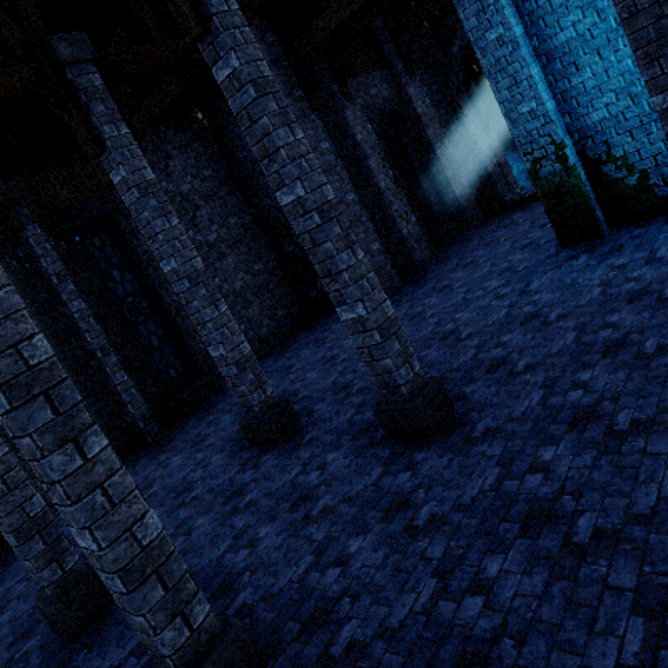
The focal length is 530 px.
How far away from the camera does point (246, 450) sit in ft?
30.8

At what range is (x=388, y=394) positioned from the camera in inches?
279

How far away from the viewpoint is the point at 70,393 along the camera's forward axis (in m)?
3.83

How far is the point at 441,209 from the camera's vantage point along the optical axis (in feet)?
58.9

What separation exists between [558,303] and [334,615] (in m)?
6.31

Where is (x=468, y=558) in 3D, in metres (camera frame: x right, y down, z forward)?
(1.10, 1.90, 4.80)

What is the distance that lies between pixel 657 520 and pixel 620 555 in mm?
425

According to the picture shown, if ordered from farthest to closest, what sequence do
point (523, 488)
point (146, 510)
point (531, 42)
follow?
point (531, 42)
point (523, 488)
point (146, 510)

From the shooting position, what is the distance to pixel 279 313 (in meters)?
16.1

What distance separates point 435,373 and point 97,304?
8.15 meters

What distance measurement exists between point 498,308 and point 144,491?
738 cm

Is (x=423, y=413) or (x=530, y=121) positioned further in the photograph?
(x=530, y=121)

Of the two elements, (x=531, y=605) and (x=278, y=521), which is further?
(x=278, y=521)

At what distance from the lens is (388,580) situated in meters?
4.95

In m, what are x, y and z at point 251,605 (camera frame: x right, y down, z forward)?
(-0.86, 2.74, 5.43)

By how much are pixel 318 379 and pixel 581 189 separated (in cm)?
629

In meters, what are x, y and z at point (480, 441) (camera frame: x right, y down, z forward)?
(1.60, 1.21, 6.38)

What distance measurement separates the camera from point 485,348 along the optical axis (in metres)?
8.77

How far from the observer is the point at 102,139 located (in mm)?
7847

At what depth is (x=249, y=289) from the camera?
15459mm

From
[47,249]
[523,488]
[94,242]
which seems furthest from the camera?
[94,242]

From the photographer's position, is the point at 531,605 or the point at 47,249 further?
the point at 47,249

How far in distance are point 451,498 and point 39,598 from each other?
5233 millimetres
